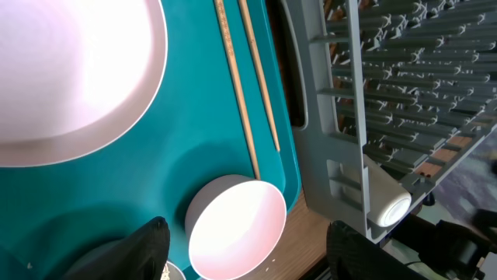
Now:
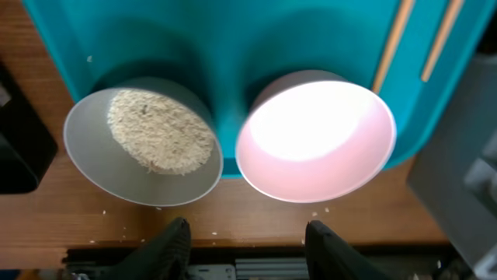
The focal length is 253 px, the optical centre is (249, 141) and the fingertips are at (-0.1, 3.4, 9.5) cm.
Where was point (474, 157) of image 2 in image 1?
[328, 180]
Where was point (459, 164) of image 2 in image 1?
[324, 186]
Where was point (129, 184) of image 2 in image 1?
out of view
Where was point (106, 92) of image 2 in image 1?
out of view
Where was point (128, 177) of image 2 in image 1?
out of view
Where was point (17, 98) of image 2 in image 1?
out of view
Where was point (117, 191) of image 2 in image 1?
out of view
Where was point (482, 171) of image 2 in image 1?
[335, 185]
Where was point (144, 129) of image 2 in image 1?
out of view
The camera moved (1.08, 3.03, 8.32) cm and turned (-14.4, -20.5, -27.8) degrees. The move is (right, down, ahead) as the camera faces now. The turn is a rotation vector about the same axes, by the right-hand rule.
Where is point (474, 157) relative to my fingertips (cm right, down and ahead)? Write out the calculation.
Same point in image 1: (328, 180)
Lens distortion: small
With the camera's turn undone = (328, 180) rotated by (14.4, 20.5, 27.8) degrees = (419, 181)
Parallax in x = 419 - 474 = -55 px
Pixels from centre = 419 - 249 = 170 px
Depth = (focal length · move right - pixels from centre · move ahead) / parallax = (253 · 1.08 - 170 · 8.32) / (-55) = (273.24 - 1414.4) / (-55) = -1141.16 / (-55) = 20.7 cm
Right of the camera ≈ 18.7 cm
Down from the camera ≈ 1.3 cm
From the fingertips = (right, down, depth) - fingertips = (18.7, 1.3, 20.7) - (-0.1, 3.4, 9.5) = (18.8, -2.1, 11.2) cm
Between the fingers? no
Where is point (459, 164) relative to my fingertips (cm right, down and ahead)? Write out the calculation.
Same point in image 1: (324, 186)
Lens distortion: small
With the camera's turn undone = (324, 186) rotated by (14.4, 20.5, 27.8) degrees = (410, 184)
Parallax in x = 410 - 459 = -49 px
Pixels from centre = 410 - 249 = 161 px
Depth = (focal length · move right - pixels from centre · move ahead) / parallax = (253 · 1.08 - 161 · 8.32) / (-49) = (273.24 - 1339.52) / (-49) = -1066.28 / (-49) = 21.8 cm
Right of the camera ≈ 18.4 cm
Down from the camera ≈ 2.0 cm
From the fingertips = (right, down, depth) - fingertips = (18.4, 2.0, 21.8) - (-0.1, 3.4, 9.5) = (18.5, -1.4, 12.3) cm
Between the fingers? no
